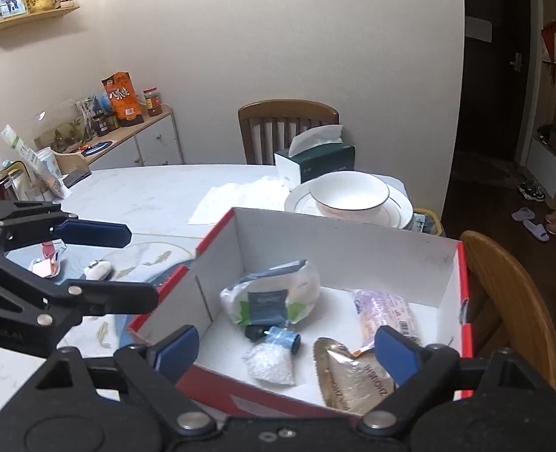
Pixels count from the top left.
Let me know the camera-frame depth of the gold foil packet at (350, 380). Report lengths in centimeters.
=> Approximately 24.8 centimeters.
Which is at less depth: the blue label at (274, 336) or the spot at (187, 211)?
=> The blue label at (274, 336) sits closer.
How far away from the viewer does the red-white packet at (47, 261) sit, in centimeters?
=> I'd estimate 48.5 centimeters.
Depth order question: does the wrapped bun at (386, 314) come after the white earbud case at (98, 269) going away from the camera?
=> No.
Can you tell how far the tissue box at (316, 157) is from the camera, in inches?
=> 23.4 inches, roughly.
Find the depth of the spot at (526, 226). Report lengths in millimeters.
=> Roughly 1632 millimeters.
